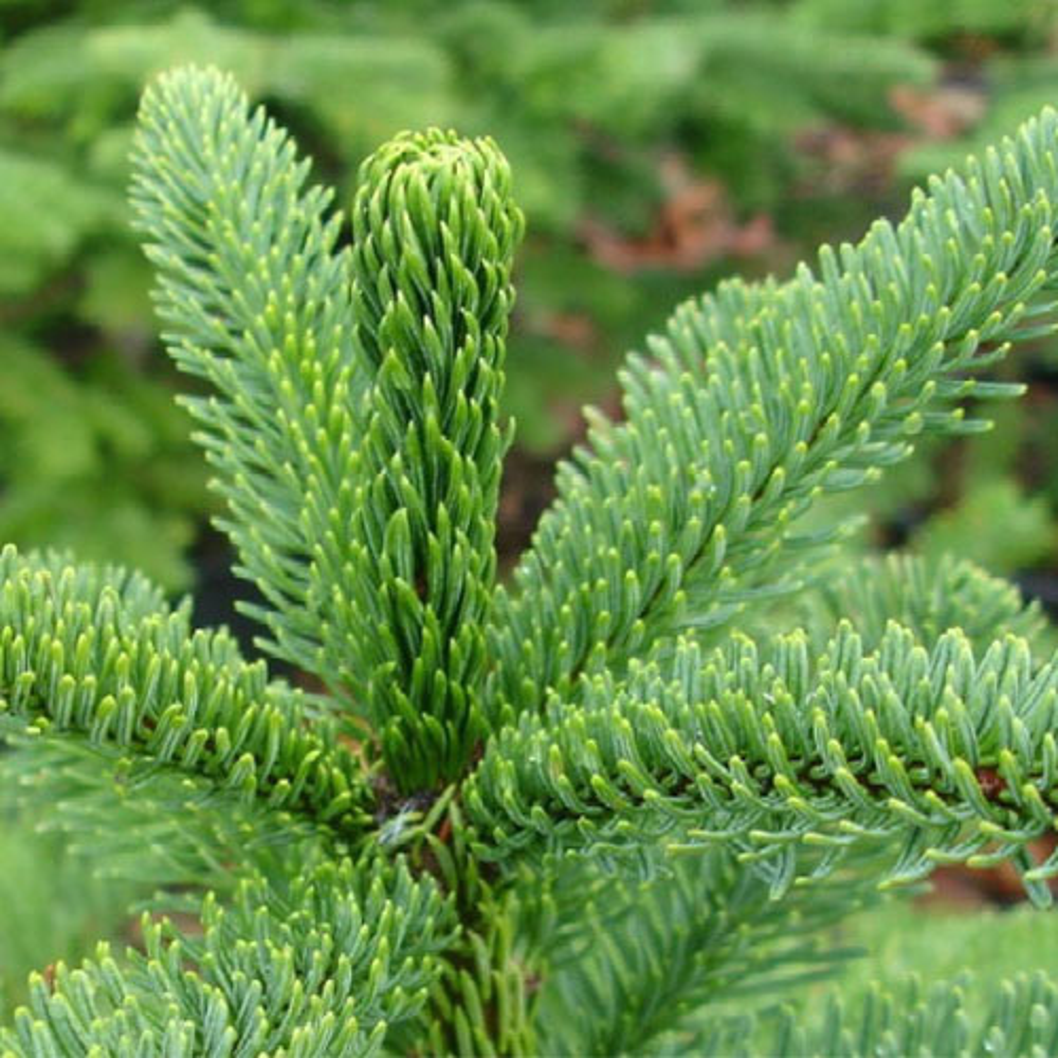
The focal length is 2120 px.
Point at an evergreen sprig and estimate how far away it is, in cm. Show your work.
Location: (426, 443)
Edge pixels: (413, 786), (439, 132)
Apparent size = sqrt((439 - 413)**2 + (786 - 132)**2) = 655 px
Real size ~ 10.5 cm
Distance = focal length * real size / apparent size = 2120 * 10.5 / 655 = 34.0 cm
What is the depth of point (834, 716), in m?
0.31
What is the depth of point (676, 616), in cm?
36.5
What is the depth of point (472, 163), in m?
0.33
